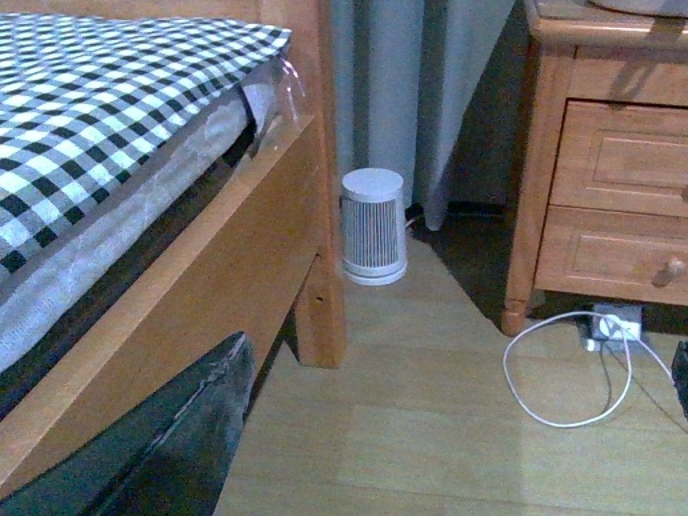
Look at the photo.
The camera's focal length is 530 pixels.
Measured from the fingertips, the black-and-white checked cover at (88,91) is 32.4 centimeters away.
